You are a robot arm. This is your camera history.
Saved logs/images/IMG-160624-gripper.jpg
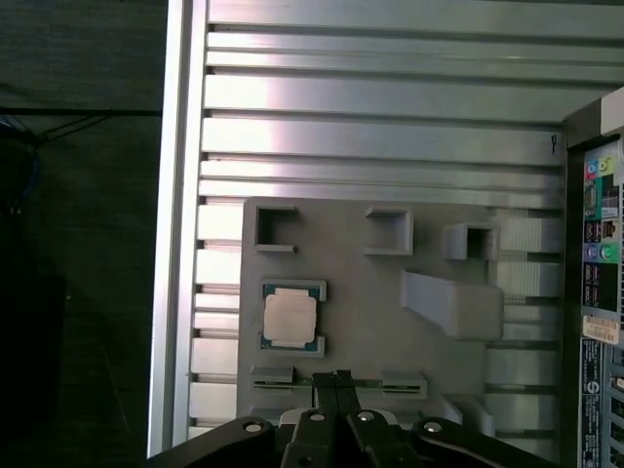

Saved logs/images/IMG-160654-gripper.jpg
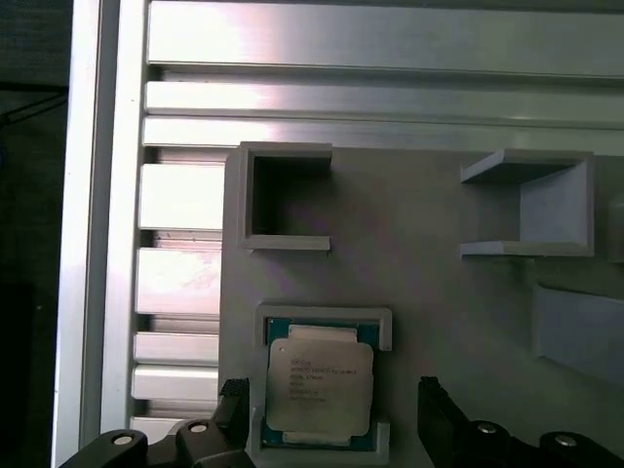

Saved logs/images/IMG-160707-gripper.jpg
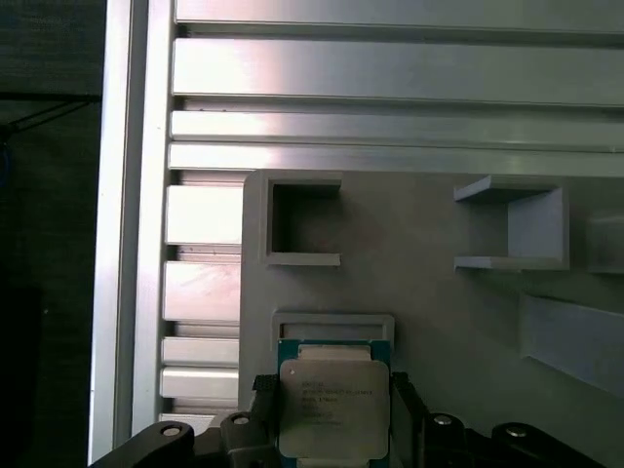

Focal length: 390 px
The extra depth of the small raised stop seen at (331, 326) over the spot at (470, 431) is 71 mm.
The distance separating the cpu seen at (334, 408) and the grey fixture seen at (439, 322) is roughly 76 mm.
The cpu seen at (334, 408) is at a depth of 148 mm.
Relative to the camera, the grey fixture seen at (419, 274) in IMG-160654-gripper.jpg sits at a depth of 174 mm.
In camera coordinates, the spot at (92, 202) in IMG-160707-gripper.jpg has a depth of 1065 mm.
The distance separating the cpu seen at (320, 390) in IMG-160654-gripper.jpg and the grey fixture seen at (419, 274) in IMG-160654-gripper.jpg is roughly 66 mm.
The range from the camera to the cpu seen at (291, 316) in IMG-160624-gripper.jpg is 325 mm.
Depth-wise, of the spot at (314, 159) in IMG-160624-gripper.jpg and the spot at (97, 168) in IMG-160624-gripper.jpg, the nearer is the spot at (314, 159) in IMG-160624-gripper.jpg.
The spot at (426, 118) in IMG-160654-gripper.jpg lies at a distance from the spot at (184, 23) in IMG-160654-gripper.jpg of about 125 mm.
